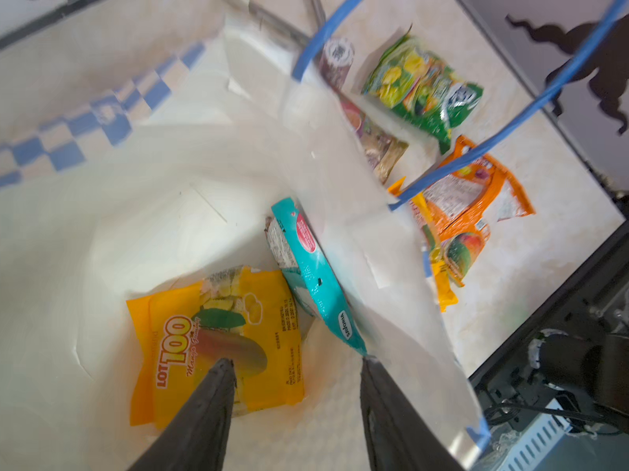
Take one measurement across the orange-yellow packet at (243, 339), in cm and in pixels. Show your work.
Actual span: about 16.7 cm
Opposite edges: (144, 356), (298, 330)
Apparent span = sqrt((298 - 144)^2 + (356 - 330)^2) = 156 px
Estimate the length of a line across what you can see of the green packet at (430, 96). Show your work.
Actual span: about 14.5 cm
Opposite edges: (380, 58), (463, 121)
Apparent span = sqrt((463 - 380)^2 + (121 - 58)^2) = 104 px
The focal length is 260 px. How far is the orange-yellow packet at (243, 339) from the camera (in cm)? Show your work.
Distance from the camera = focal length * actual span / apparent span = 260 * 16.7 / 156 = 27.8 cm
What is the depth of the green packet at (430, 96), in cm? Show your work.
Distance from the camera = focal length * actual span / apparent span = 260 * 14.5 / 104 = 36.2 cm
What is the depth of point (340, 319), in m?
0.204
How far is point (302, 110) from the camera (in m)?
0.141
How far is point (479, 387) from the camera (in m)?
0.350
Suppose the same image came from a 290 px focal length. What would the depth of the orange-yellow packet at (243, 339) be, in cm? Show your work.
Distance from the camera = focal length * actual span / apparent span = 290 * 16.7 / 156 = 31.0 cm
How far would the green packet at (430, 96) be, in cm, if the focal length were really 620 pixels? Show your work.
Distance from the camera = focal length * actual span / apparent span = 620 * 14.5 / 104 = 86.4 cm
